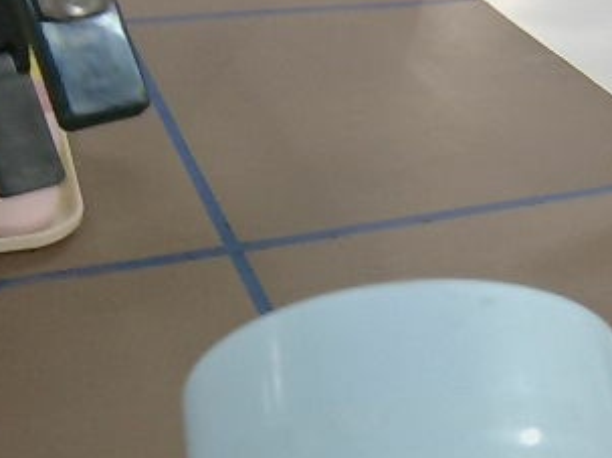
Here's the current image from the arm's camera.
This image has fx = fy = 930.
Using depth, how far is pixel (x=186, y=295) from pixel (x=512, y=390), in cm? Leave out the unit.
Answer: 46.6
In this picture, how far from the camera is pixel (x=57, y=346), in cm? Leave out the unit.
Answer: 52.0
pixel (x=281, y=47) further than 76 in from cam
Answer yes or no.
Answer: no
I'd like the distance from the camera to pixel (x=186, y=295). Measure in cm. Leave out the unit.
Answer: 56.2
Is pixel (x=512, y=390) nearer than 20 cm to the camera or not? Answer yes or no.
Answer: yes
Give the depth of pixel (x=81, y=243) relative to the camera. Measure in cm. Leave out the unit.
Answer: 60.3
